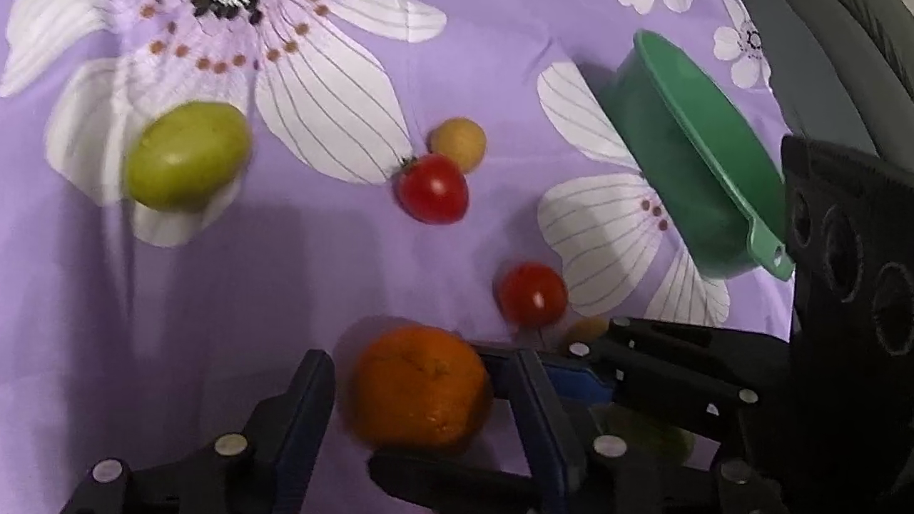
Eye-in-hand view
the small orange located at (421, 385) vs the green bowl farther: The green bowl.
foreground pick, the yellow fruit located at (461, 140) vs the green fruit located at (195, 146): The green fruit.
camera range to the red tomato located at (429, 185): 17.2 centimetres.
